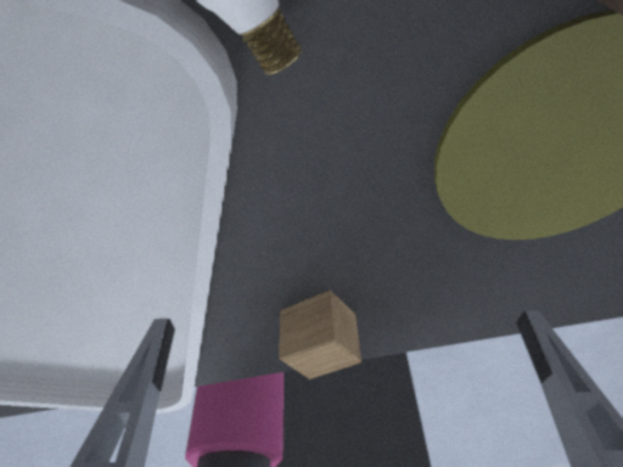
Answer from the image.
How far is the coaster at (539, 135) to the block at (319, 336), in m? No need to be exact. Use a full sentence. The distance from the coaster at (539, 135) to the block at (319, 336) is 0.13 meters.
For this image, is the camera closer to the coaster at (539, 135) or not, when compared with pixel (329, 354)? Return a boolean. true
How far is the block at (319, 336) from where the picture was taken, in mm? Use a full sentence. The distance between the lens and the block at (319, 336) is 210 millimeters.
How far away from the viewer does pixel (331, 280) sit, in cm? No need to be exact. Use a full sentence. Looking through the camera, pixel (331, 280) is about 22 centimeters away.
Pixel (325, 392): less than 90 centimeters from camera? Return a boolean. false
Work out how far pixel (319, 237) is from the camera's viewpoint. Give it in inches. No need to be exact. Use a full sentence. From the viewpoint of this photo, pixel (319, 237) is 8 inches away.
